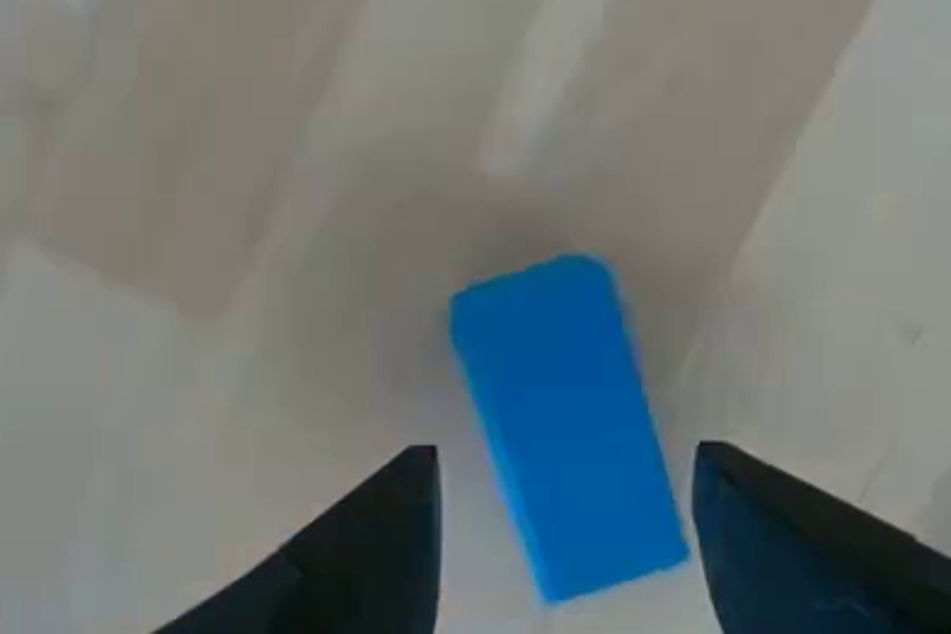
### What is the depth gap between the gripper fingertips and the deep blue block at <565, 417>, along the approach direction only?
around 0.038 m

